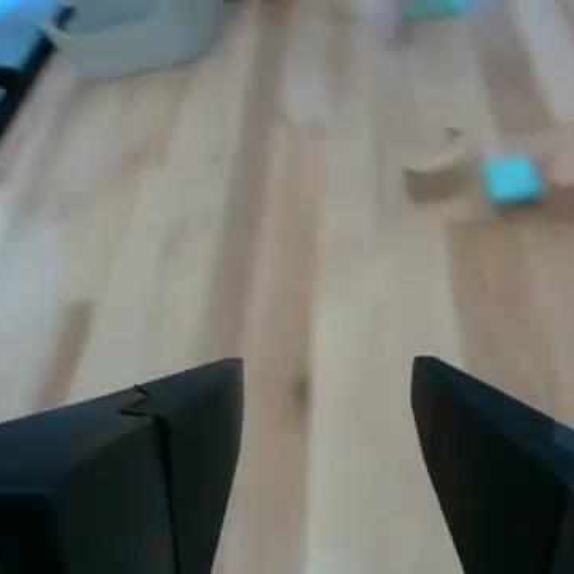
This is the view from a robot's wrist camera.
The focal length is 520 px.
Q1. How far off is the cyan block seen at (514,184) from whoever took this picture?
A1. Around 33.9 cm.

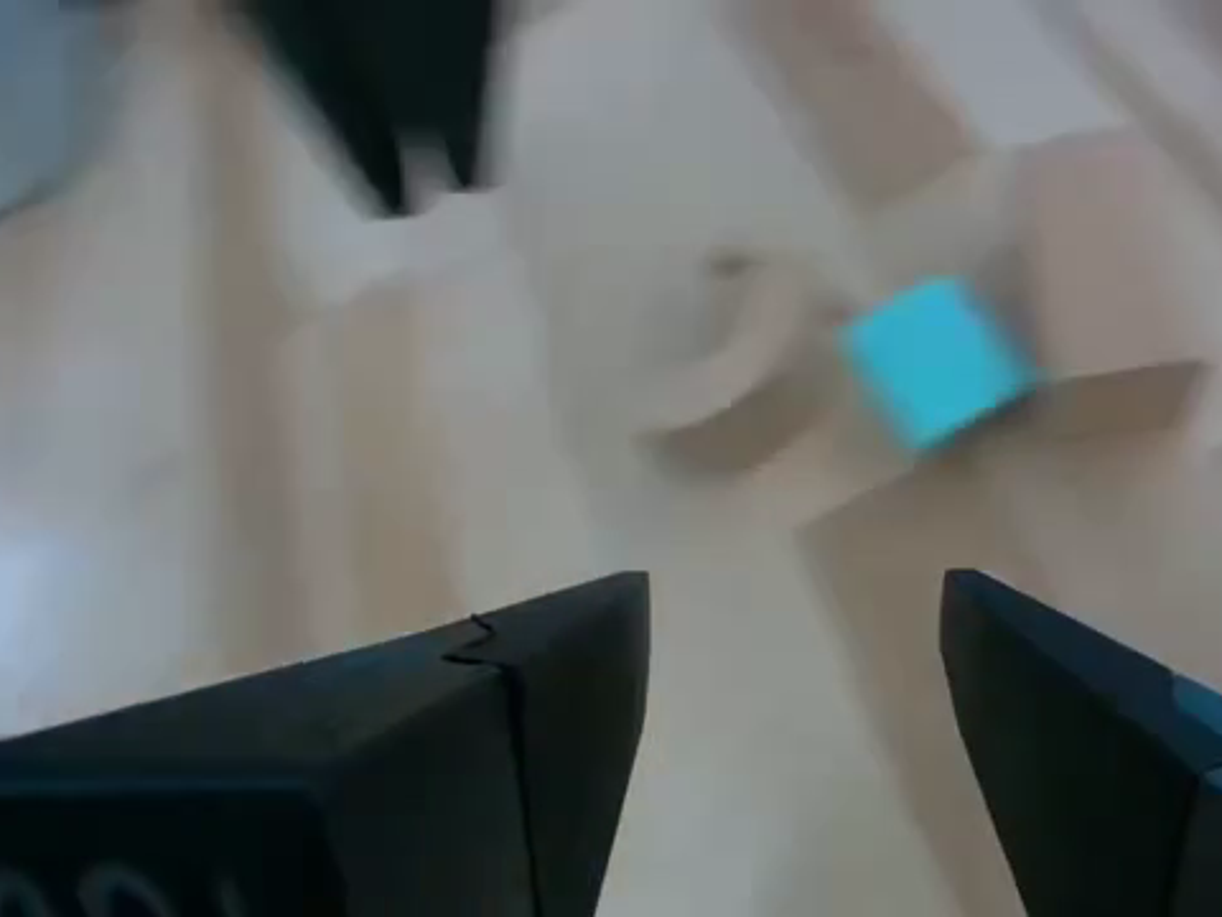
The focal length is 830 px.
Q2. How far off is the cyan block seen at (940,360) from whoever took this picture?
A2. Around 18.6 cm.

